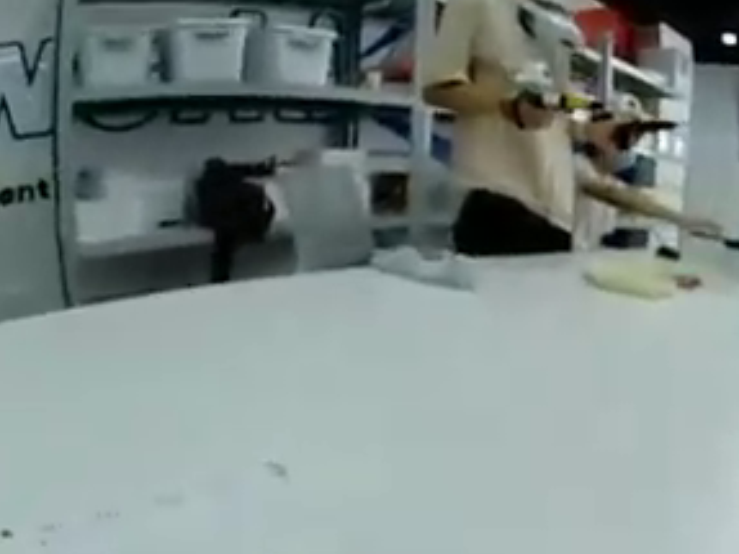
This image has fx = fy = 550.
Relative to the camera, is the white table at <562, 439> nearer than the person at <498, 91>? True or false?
True.
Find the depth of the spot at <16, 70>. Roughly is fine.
Around 1.9 m.
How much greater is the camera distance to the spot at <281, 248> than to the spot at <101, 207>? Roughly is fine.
Estimated 0.7 m.
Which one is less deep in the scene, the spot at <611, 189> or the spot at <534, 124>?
It looks like the spot at <534, 124> is nearer.
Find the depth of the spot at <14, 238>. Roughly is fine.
I'd estimate 2.0 m.
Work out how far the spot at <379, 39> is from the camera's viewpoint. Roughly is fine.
About 2.9 m.
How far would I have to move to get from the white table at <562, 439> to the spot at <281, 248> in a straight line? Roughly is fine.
About 2.1 m, straight-line.
